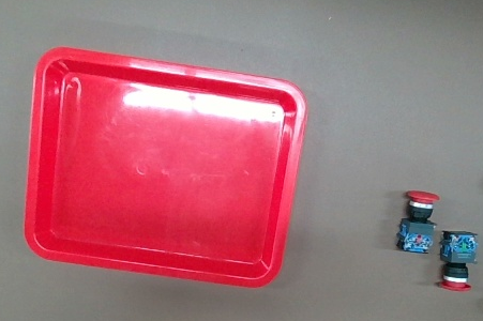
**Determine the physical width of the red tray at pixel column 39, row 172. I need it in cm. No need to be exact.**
Something like 33 cm.

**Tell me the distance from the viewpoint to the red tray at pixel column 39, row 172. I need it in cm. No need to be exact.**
The red tray at pixel column 39, row 172 sits about 52 cm away.

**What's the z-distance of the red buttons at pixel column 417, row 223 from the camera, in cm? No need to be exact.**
Roughly 53 cm from the viewpoint.

